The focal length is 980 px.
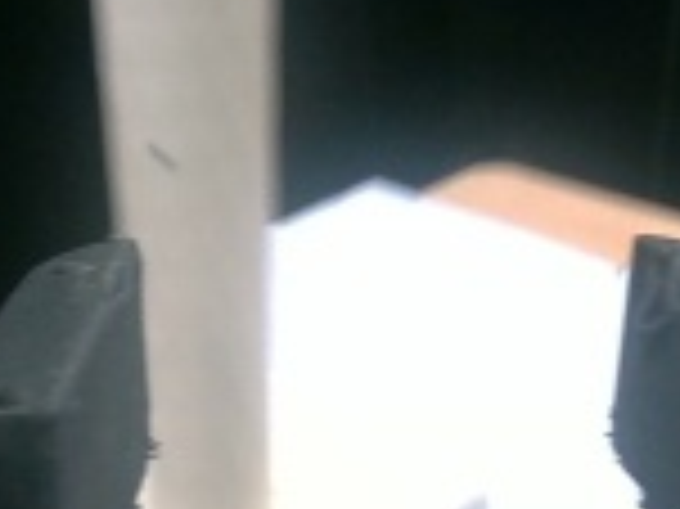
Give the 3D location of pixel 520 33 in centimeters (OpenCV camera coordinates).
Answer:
(25.8, -31.5, 144.2)

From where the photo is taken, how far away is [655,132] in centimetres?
149.2

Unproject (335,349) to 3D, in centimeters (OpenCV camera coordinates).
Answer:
(-0.2, 4.7, 48.0)

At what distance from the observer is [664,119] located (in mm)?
1481

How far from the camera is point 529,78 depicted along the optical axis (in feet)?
4.899

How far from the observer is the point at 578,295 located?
1.641 feet

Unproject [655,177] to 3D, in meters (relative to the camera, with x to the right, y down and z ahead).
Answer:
(0.480, -0.115, 1.517)

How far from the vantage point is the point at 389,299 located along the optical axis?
20.27 inches

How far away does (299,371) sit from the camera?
46.4 cm

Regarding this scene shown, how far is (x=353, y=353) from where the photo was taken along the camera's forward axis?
1.560ft

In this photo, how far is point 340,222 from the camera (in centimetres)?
60.6

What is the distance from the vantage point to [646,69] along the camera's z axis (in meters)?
1.457
